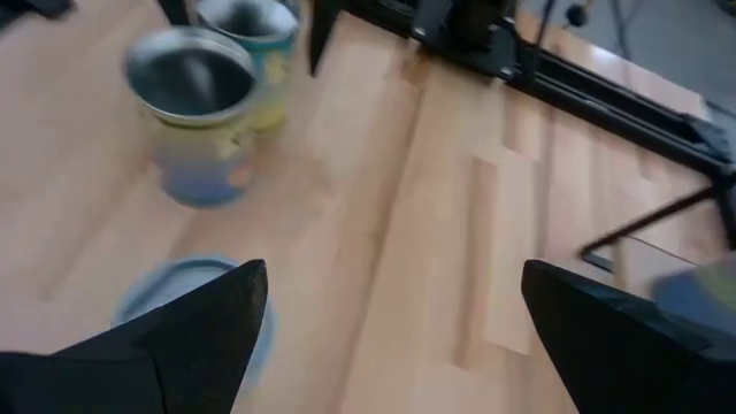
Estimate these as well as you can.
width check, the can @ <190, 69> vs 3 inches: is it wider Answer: nope
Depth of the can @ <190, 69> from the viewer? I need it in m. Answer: around 0.207 meters
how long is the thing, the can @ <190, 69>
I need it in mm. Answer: around 113 millimeters
